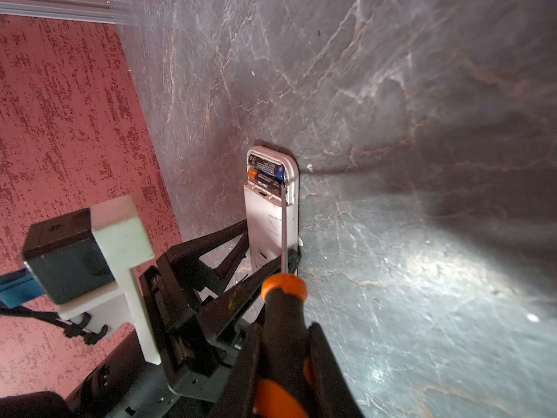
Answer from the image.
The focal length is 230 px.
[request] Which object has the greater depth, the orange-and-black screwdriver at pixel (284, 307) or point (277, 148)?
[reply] point (277, 148)
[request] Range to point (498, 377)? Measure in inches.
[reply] 3.8
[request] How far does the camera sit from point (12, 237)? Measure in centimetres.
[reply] 49.2
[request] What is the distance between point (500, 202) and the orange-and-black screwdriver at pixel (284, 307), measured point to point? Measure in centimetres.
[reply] 8.2
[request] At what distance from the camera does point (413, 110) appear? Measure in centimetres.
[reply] 9.1
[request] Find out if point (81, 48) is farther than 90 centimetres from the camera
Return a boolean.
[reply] False
